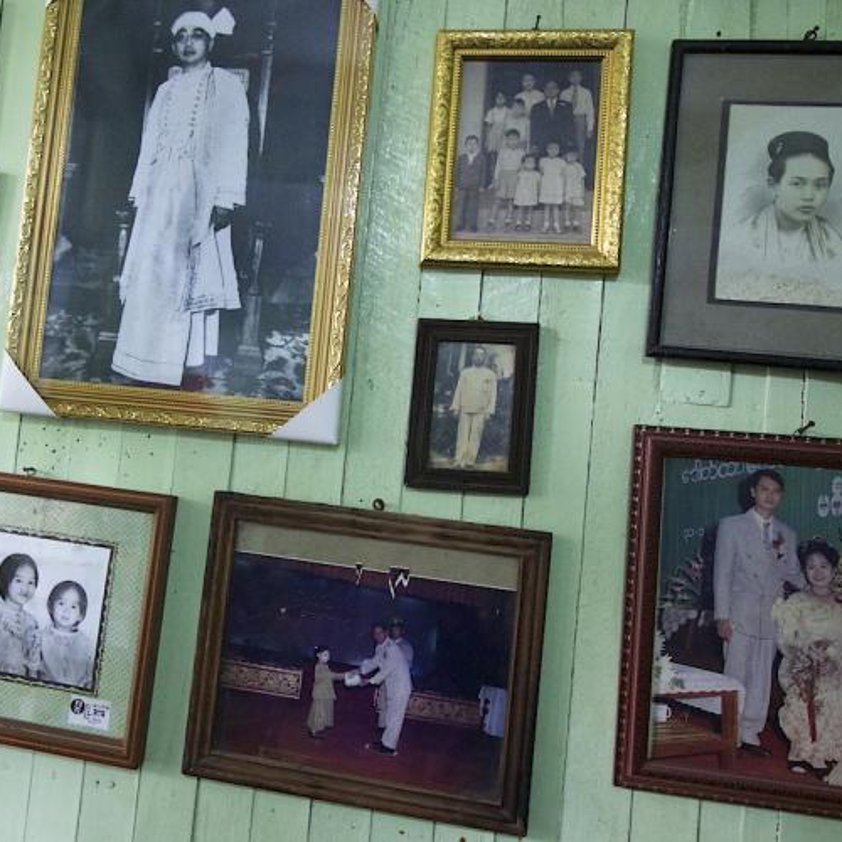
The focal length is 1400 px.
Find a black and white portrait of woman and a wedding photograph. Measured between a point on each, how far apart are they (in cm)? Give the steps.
Black and white portrait of woman: pixel (799, 206), depth ≈ 124.4 cm
Wedding photograph: pixel (794, 620), depth ≈ 121.4 cm
Offset across the image ≈ 36.5 cm
Depth offset = 124.4 - 121.4 = 3.0 cm
Total distance = √(offset across the image² + depth offset²) = √(36.5² + 3.0²) = 36.6 cm
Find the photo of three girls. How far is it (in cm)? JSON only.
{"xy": [12, 613], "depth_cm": 133.7}
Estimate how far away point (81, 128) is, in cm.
136.2
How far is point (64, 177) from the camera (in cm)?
135.8
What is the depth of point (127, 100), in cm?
135.8
